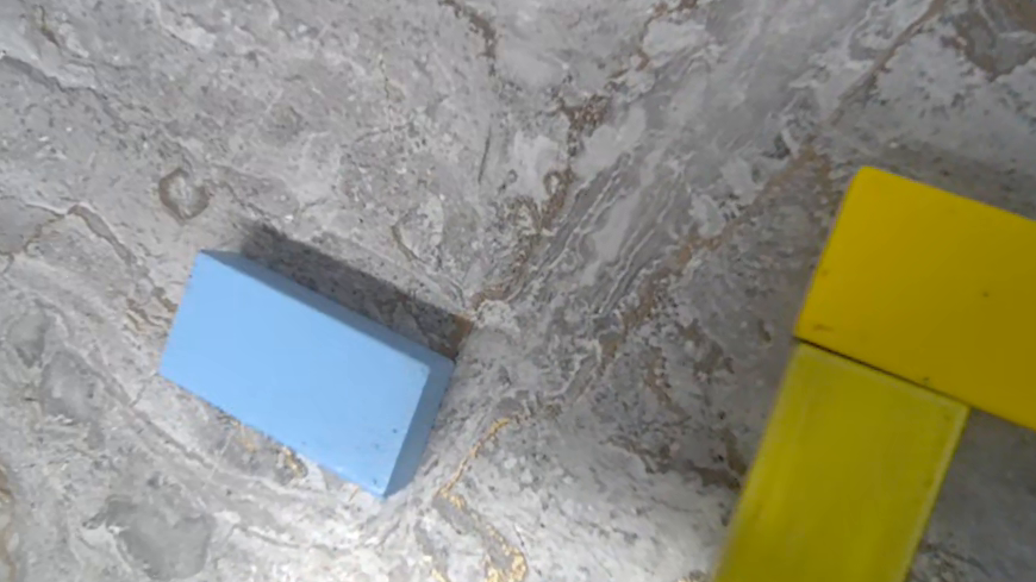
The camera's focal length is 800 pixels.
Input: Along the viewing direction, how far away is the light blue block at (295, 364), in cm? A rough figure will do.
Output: Around 17cm.
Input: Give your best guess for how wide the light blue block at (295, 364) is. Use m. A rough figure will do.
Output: Something like 0.03m.
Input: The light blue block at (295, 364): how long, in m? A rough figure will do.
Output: Estimated 0.06m.
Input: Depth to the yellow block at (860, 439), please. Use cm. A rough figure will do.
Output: Maybe 14cm.
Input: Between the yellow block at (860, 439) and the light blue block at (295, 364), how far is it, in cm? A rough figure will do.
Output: Close to 11cm.
